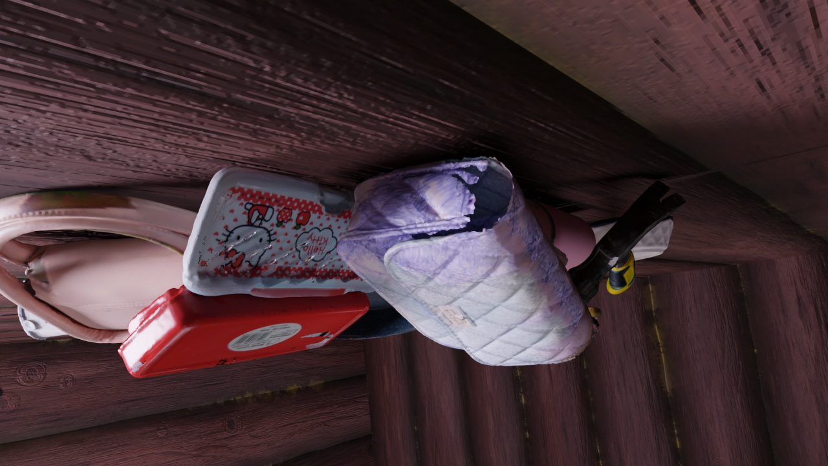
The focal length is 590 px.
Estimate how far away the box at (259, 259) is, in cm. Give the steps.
Edge pixels: (139, 312), (366, 312)
True size ≈ 16.4 cm
Size in pixels = 366 - 139 = 227 px
Depth = focal length * true size / size in pixels = 590 * 16.4 / 227 = 42.6 cm
